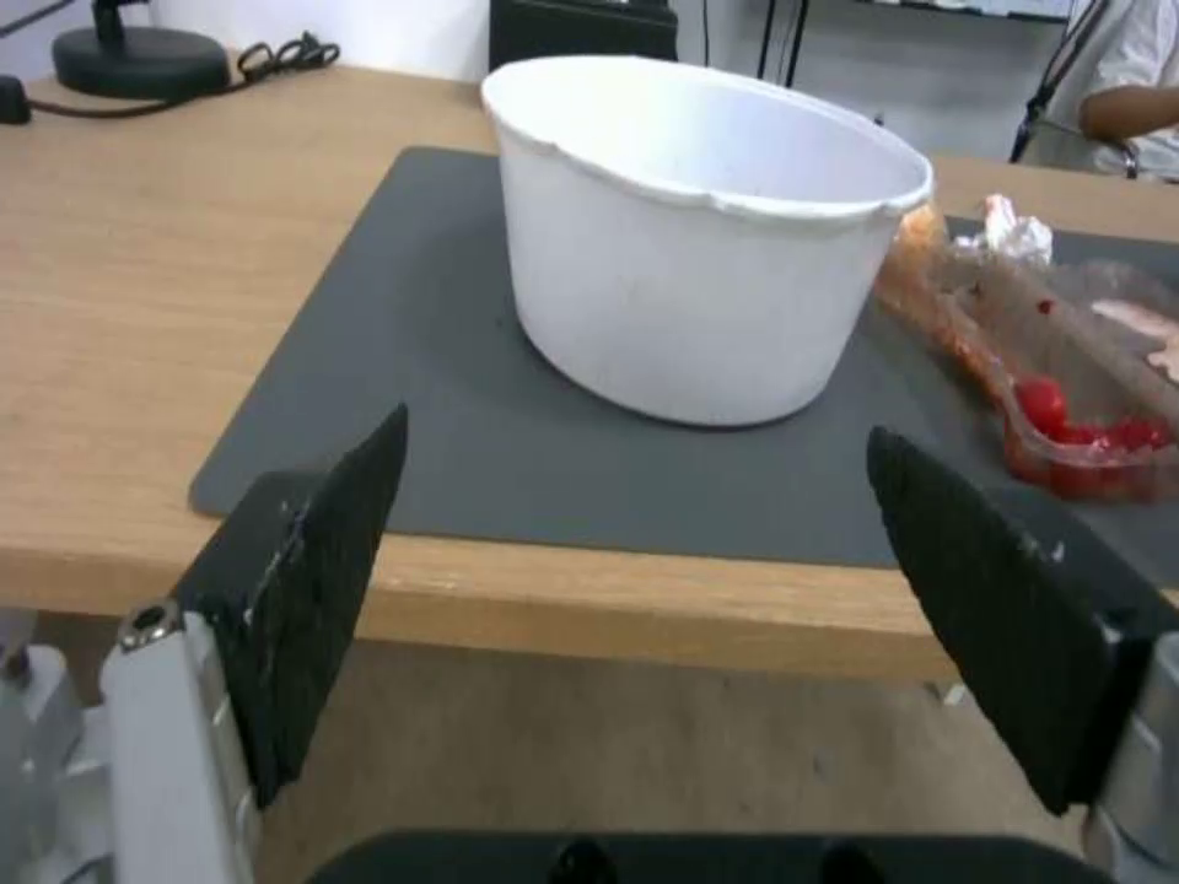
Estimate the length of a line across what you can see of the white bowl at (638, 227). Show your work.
True size ≈ 17.3 cm
Edge pixels: (504, 188), (864, 295)
Size in the image = sqrt((864 - 504)^2 + (295 - 188)^2) = 376 px
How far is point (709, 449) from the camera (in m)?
0.280
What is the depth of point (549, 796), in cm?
100.6
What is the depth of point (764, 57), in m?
2.650
